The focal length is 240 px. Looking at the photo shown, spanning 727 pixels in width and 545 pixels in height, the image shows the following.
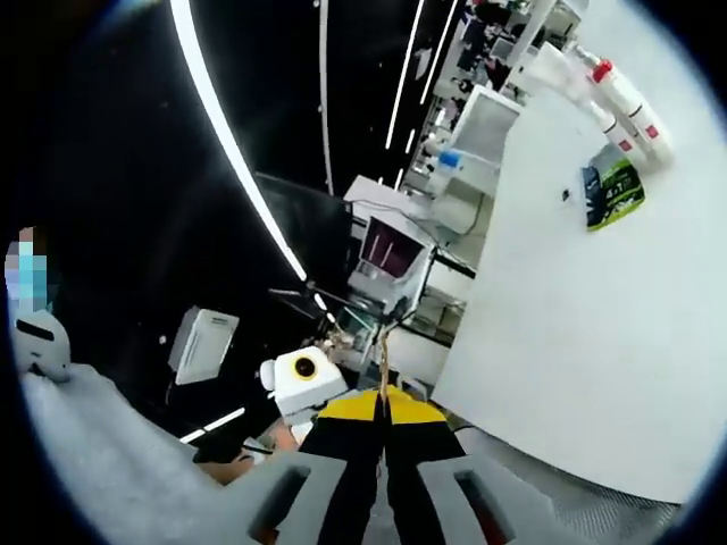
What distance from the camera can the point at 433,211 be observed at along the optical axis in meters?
3.665

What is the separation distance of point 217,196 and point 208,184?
8.00 inches

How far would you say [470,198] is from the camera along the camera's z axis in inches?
140.48

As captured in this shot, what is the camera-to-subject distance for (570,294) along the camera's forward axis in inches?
9.60

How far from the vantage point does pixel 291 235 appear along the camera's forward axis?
1.065 m

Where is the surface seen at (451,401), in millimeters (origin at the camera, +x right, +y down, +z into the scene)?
(150, 243, 441)

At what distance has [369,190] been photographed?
467.2 centimetres

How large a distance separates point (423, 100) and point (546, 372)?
6.577m

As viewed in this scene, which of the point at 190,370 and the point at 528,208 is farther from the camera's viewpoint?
the point at 190,370

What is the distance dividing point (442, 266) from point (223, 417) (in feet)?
16.085

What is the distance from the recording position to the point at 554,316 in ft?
0.863

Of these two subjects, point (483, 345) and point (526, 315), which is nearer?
point (526, 315)

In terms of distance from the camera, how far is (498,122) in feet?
2.941

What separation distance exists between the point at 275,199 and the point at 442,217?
10.707 feet

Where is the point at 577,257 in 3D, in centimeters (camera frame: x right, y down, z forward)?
(27.8, -3.8, 25.1)

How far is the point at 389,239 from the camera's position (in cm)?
87.9

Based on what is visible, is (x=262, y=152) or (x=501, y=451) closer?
(x=501, y=451)

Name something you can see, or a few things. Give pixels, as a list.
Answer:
- sachet [384, 359]
- packet [615, 191]
